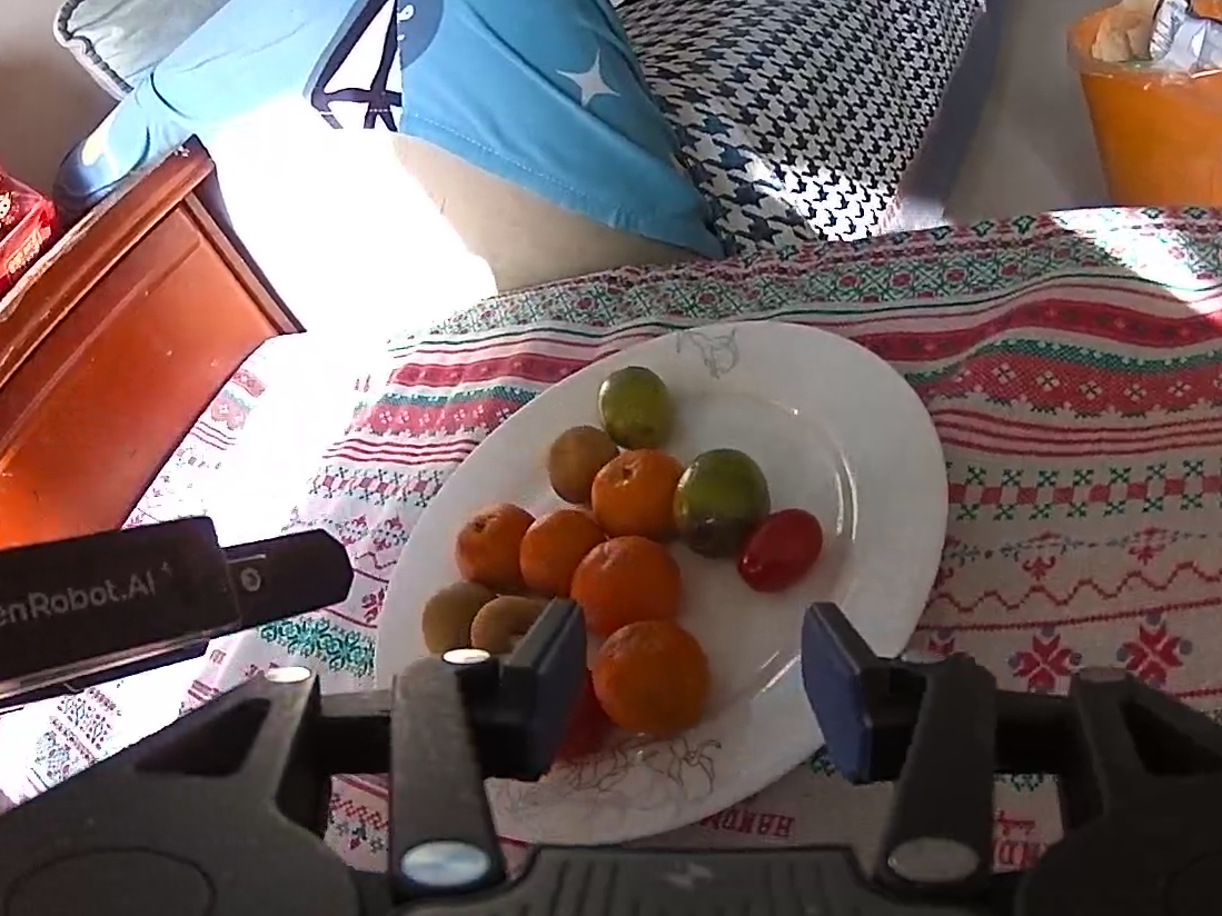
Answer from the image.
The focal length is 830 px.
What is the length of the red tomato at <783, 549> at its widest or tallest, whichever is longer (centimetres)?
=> 2.7 cm
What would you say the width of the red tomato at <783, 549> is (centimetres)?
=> 1.9 cm
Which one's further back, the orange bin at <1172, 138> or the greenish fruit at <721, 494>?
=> the orange bin
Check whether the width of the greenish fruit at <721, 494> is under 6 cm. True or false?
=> true
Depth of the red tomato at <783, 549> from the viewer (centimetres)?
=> 23.2 cm
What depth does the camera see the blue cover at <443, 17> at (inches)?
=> 13.0 in
